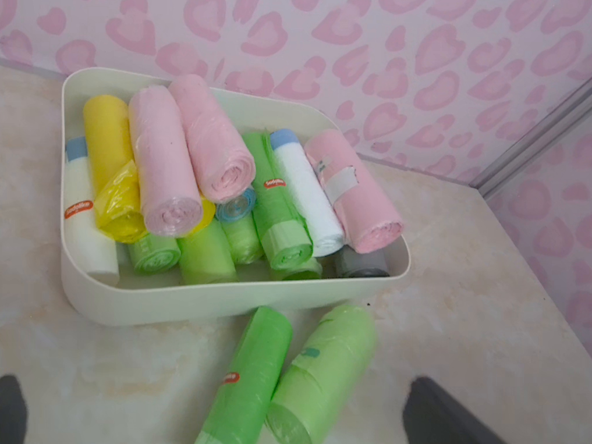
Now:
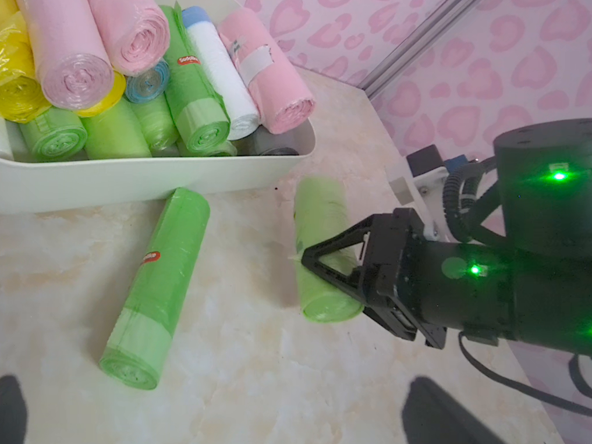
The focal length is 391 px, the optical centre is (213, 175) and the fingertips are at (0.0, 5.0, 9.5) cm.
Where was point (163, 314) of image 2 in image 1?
[238, 443]
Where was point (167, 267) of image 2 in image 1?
[245, 391]
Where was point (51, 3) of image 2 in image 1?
[156, 153]
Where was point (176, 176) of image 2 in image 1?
[258, 297]
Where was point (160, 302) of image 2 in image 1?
[236, 428]
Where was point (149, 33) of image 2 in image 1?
[237, 169]
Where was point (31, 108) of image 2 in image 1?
[136, 231]
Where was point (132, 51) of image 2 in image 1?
[222, 183]
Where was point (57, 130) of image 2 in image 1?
[156, 250]
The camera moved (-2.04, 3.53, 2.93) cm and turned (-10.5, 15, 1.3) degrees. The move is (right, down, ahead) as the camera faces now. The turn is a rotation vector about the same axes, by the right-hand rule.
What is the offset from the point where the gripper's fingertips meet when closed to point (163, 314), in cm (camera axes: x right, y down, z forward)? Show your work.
In image 1: (238, 443)
Lens distortion: small, but non-square pixels can throw off triangulation
Estimated depth ≈ 27.1 cm
Right of the camera ≈ -3.5 cm
Down from the camera ≈ 9.0 cm
Offset = (right, down, depth) - fingertips = (-3.5, 9.0, 27.1) - (0.0, 5.0, 9.5) = (-3.5, 4.0, 17.6) cm
Would closing now pinch that exact spot? no
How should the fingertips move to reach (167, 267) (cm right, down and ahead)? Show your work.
In image 1: (245, 391)
Lens distortion: small, but non-square pixels can throw off triangulation
Estimated depth ≈ 29.2 cm
Right of the camera ≈ -3.4 cm
Down from the camera ≈ 6.5 cm
Offset = (right, down, depth) - fingertips = (-3.4, 6.5, 29.2) - (0.0, 5.0, 9.5) = (-3.4, 1.5, 19.7) cm
Would closing now pinch that exact spot? no
